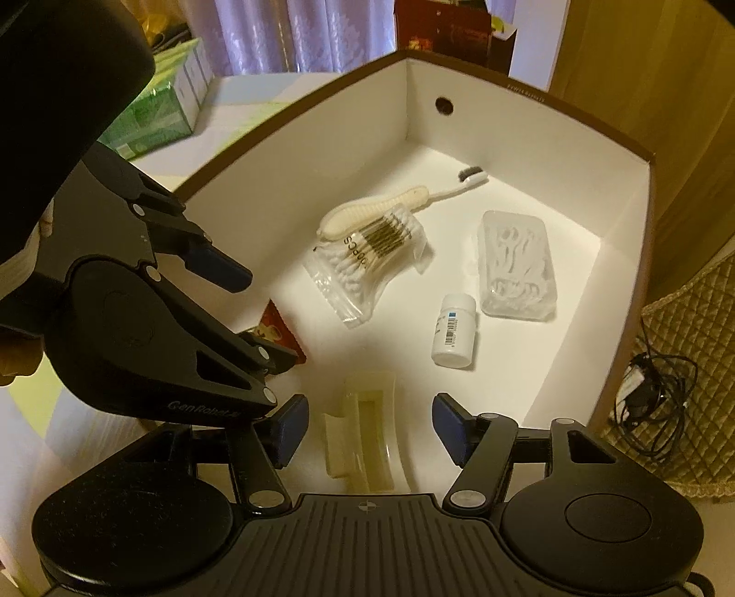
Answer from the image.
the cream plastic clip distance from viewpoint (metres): 0.19
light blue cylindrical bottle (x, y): not in view
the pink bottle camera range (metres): no pink bottle in this image
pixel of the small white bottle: x=455, y=331
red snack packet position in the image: x=276, y=329
